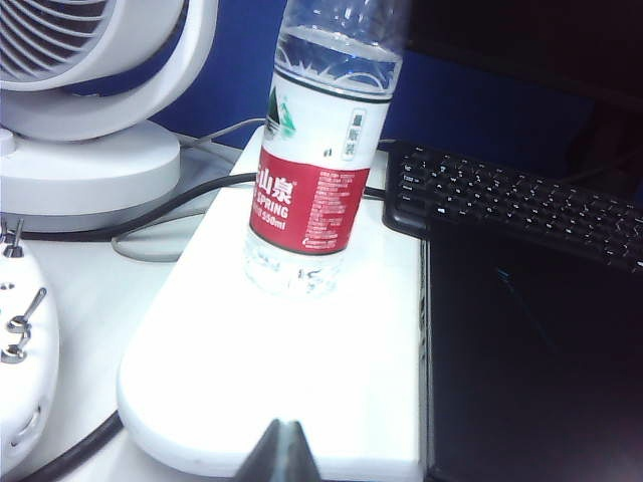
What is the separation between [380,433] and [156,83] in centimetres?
31.5

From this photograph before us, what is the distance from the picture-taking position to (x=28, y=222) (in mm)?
332

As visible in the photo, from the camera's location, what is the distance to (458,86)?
545 millimetres

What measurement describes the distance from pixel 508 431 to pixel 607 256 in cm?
26.8

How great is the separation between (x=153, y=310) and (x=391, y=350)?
0.128m

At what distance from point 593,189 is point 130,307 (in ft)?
1.601

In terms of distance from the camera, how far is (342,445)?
194 millimetres

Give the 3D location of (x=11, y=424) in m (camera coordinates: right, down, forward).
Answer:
(-0.121, 0.069, 0.173)

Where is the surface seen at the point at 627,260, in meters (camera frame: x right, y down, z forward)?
(0.262, 0.016, 0.403)

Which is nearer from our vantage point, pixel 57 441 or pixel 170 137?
pixel 57 441

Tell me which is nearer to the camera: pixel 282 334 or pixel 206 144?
pixel 282 334

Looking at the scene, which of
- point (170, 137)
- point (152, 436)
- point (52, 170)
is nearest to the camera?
point (152, 436)

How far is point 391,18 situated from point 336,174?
0.074 metres

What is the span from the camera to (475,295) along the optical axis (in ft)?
0.925

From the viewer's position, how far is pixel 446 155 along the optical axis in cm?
49.1

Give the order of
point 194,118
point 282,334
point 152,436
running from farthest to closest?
point 194,118 > point 282,334 > point 152,436

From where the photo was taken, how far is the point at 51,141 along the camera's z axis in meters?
0.366

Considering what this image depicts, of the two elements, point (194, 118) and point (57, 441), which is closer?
point (57, 441)

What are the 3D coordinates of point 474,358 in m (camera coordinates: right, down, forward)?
(0.073, 0.059, 0.232)

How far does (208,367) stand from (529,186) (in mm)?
388

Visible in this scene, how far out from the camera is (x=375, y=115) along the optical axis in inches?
8.67

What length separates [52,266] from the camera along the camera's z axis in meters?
0.321

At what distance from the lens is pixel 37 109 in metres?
0.359
